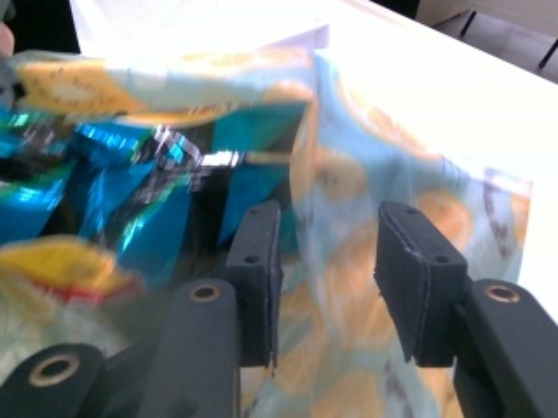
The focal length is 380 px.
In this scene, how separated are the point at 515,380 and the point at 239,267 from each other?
0.048 meters

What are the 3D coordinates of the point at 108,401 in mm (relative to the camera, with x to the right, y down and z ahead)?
(-25, 28, 56)

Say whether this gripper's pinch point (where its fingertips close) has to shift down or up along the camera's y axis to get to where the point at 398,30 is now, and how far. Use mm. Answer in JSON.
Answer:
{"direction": "up", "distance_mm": 240}

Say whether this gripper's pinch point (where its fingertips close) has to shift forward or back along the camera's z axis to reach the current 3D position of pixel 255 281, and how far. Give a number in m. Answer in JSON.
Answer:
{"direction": "back", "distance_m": 0.038}

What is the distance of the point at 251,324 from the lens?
0.077 metres

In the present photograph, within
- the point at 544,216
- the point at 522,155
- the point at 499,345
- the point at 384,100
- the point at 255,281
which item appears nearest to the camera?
the point at 499,345

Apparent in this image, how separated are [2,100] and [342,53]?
0.404 metres

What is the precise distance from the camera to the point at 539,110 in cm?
35.2

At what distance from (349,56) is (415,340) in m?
0.436

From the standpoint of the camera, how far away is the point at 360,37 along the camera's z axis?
1.588ft

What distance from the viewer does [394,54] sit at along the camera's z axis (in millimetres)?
446

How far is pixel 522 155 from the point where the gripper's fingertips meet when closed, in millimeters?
288

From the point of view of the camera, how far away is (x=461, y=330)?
6.8cm

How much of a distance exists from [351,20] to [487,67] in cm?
20.1

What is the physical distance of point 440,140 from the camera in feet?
1.115

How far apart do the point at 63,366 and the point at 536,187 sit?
1.109 ft

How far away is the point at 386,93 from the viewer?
0.397m

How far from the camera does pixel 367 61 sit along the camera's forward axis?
0.441m

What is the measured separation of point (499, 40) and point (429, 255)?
206.1cm

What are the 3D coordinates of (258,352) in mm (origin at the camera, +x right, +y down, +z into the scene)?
(-4, 30, 79)

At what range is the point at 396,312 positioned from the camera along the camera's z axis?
87 millimetres

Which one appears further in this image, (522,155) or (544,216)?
(522,155)

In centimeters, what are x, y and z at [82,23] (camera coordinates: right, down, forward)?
(-24.0, -22.8, 47.2)

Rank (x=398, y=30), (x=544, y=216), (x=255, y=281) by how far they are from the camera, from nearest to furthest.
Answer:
(x=255, y=281), (x=544, y=216), (x=398, y=30)

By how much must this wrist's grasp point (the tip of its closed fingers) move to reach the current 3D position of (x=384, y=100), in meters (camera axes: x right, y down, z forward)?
(0.096, -0.120, 0.277)

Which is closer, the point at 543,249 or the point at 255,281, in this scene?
the point at 255,281

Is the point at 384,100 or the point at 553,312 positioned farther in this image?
the point at 384,100
